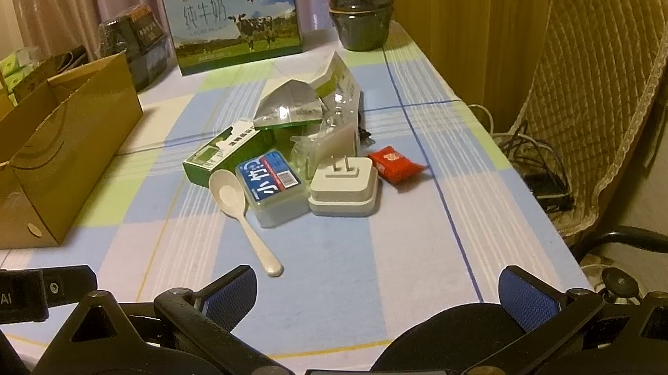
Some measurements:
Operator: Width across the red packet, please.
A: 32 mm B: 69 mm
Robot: A
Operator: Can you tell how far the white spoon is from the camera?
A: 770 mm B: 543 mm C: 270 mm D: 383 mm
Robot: D
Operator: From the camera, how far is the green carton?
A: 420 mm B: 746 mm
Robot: A
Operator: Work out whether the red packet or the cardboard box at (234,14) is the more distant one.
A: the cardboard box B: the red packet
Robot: A
